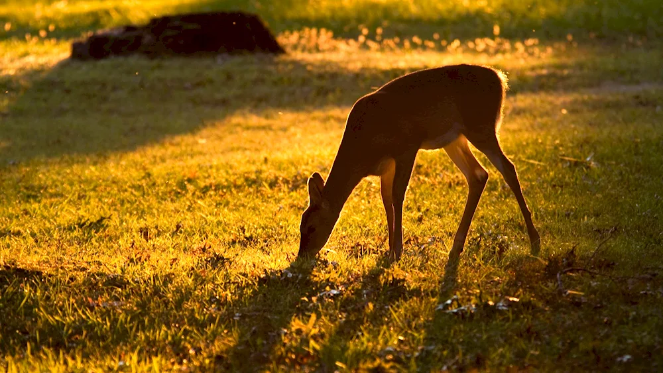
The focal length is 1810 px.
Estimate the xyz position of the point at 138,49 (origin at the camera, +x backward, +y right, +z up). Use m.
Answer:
(-50.84, -5.41, 3.86)

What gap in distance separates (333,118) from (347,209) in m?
16.3

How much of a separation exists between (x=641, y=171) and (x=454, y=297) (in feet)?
37.3

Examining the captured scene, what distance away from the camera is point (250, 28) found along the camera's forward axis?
5234 centimetres

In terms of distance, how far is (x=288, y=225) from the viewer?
20.9m

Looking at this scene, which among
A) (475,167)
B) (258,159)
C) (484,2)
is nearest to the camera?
(475,167)

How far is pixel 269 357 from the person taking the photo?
12.8 meters

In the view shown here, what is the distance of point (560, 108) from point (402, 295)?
973 inches

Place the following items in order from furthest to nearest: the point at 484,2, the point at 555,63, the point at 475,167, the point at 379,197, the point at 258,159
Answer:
the point at 484,2 → the point at 555,63 → the point at 258,159 → the point at 379,197 → the point at 475,167

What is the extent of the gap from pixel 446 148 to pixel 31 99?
26755 millimetres

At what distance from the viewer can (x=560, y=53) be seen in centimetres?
5462

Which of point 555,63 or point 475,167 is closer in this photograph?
point 475,167

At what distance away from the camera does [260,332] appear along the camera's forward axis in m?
13.7

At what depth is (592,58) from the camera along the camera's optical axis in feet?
171

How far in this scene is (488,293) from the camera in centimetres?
1456

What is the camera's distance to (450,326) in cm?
1347

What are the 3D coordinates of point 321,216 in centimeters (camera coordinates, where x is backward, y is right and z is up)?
(-1616, -9, -27)

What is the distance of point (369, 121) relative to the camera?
16172mm

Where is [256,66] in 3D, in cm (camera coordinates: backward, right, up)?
(-4806, -200, 319)

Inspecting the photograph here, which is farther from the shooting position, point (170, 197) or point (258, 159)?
point (258, 159)

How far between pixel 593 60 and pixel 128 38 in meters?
13.2

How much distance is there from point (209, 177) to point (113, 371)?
14270mm

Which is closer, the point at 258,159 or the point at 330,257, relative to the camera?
the point at 330,257
